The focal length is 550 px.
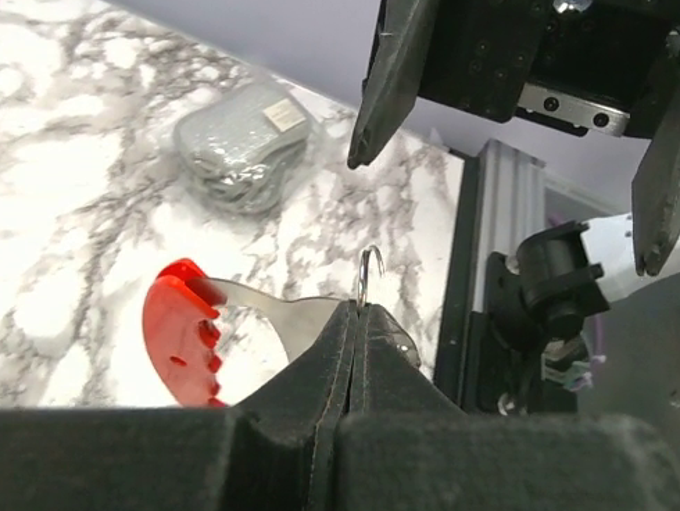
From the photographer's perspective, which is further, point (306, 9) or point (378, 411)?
point (306, 9)

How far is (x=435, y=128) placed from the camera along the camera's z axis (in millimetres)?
753

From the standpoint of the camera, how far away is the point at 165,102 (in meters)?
0.616

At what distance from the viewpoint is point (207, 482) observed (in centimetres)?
3.4

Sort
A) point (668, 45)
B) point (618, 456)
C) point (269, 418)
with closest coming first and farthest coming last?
point (618, 456) → point (269, 418) → point (668, 45)

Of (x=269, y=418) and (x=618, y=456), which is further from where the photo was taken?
(x=269, y=418)

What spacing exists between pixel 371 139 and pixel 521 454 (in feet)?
0.434

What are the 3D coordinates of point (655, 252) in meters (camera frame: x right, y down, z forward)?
(0.083, -0.001, 0.135)

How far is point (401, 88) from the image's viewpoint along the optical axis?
0.168m

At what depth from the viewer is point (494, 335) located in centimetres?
56.2

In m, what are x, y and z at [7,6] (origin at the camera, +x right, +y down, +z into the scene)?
(-0.367, -0.276, 0.624)

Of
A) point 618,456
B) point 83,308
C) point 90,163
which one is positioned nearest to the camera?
point 618,456

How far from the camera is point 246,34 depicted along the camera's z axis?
0.714 meters

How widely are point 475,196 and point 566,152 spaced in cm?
16.6

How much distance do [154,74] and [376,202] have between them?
11.56 inches

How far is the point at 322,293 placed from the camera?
21.22 inches

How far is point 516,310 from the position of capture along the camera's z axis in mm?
531

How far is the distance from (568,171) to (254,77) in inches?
17.90

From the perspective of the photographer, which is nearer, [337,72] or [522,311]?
[522,311]

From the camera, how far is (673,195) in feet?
0.447

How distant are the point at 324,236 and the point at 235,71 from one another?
0.257 metres

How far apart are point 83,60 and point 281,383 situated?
634 millimetres

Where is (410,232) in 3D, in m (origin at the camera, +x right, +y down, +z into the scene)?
(0.081, -0.026, 0.620)
